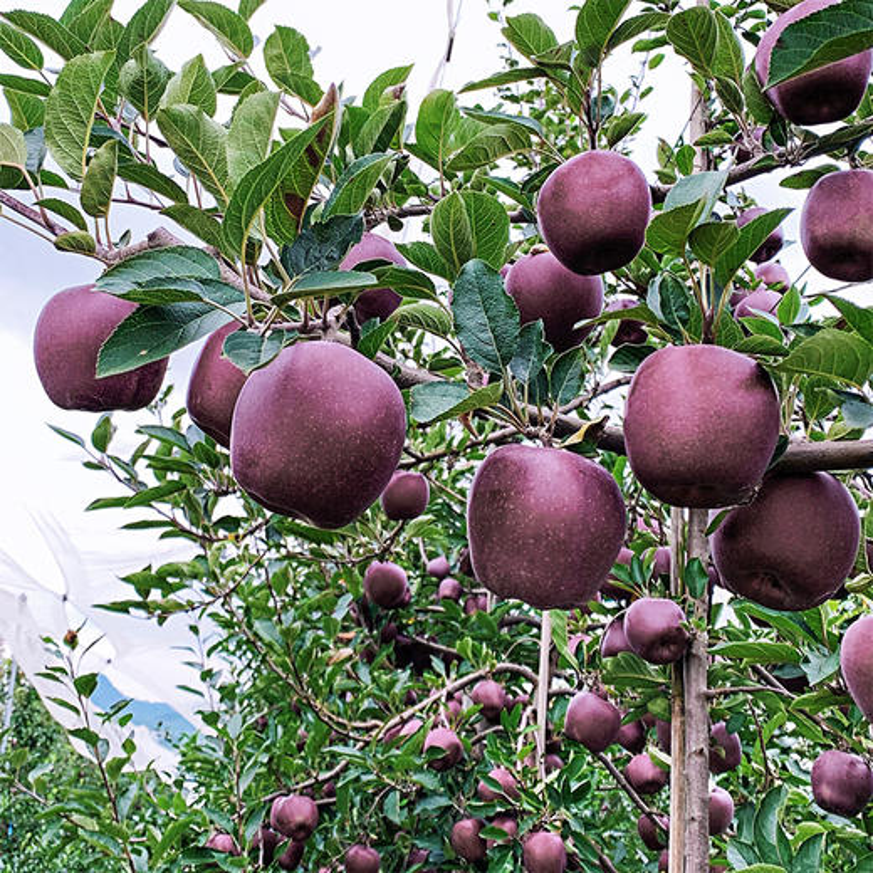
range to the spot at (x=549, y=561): 64.4cm
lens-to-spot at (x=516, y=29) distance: 79.0cm
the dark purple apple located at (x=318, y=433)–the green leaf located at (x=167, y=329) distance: 8.3cm
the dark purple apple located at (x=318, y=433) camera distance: 59.8cm
